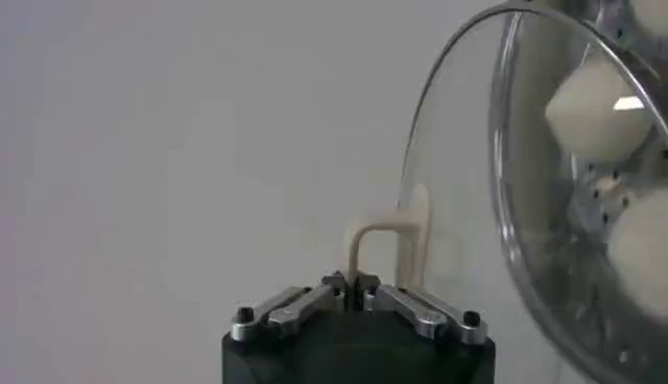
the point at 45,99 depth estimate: 552 mm.
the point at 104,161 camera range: 571 mm.
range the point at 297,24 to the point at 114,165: 379 mm.
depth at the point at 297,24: 501 mm.
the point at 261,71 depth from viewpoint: 519 mm.
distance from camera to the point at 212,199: 572 mm.
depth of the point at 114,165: 572 mm.
